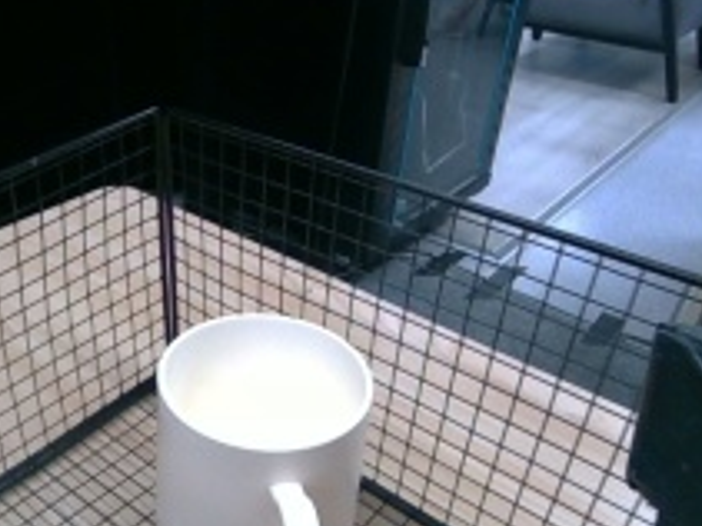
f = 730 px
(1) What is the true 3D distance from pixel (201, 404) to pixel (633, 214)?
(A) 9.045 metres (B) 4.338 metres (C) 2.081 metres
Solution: (C) 2.081 metres
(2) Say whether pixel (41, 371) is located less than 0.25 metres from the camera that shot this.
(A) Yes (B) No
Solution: (B) No
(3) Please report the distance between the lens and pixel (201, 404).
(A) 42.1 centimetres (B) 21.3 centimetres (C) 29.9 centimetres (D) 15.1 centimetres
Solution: (C) 29.9 centimetres
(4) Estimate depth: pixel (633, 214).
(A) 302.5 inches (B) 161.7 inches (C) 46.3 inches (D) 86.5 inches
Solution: (D) 86.5 inches
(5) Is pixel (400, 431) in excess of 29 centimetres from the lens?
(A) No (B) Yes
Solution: (B) Yes
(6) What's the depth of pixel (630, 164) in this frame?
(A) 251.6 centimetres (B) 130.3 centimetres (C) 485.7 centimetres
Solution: (A) 251.6 centimetres
